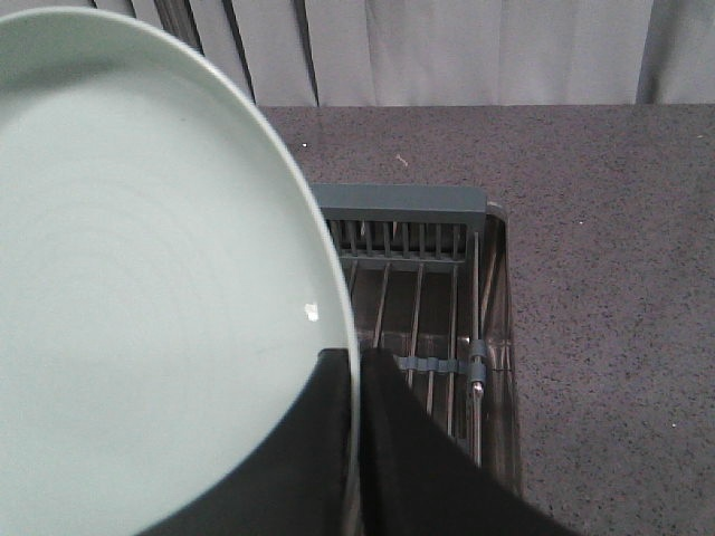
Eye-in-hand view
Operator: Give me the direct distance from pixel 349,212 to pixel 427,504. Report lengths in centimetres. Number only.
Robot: 49
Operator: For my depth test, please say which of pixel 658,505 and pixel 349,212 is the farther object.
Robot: pixel 349,212
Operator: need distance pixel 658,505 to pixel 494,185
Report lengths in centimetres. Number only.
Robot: 31
